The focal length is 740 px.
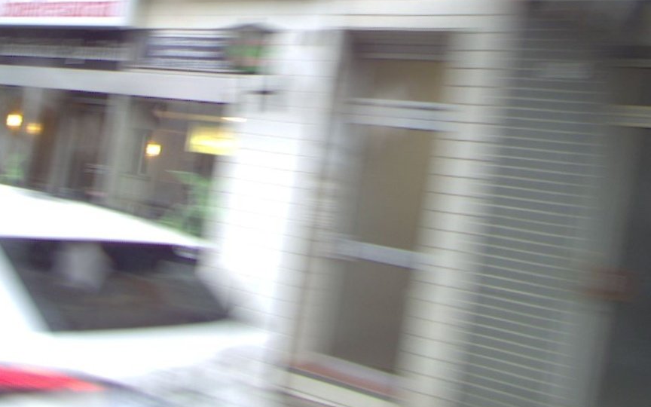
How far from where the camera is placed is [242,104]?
6.22 m

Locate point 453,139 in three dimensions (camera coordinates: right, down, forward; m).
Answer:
(0.88, -0.43, 5.34)

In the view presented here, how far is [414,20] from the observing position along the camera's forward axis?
559 cm

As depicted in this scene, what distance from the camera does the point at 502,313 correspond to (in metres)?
5.08

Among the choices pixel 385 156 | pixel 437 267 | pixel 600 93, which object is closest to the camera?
pixel 600 93

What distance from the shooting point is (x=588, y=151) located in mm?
4943

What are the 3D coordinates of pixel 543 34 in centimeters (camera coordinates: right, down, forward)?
(143, -109, 514)

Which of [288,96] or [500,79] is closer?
[500,79]

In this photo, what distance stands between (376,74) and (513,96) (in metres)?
1.37

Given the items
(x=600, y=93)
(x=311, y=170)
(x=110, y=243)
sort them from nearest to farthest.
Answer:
(x=110, y=243) → (x=600, y=93) → (x=311, y=170)

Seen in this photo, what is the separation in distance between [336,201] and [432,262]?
3.71 feet

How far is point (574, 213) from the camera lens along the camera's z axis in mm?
4947

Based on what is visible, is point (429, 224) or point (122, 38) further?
point (122, 38)

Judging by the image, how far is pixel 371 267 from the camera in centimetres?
604

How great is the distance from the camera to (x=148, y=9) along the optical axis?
6.80 meters

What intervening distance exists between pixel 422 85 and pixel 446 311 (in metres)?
1.75

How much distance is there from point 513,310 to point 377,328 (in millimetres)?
1168

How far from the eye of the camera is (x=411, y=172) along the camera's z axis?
5.89 metres

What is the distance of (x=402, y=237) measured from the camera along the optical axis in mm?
5802

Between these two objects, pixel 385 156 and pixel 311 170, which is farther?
pixel 385 156

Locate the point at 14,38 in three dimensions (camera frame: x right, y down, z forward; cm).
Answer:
(-337, -173, 773)

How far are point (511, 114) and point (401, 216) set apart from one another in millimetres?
1194

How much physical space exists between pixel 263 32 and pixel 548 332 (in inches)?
111
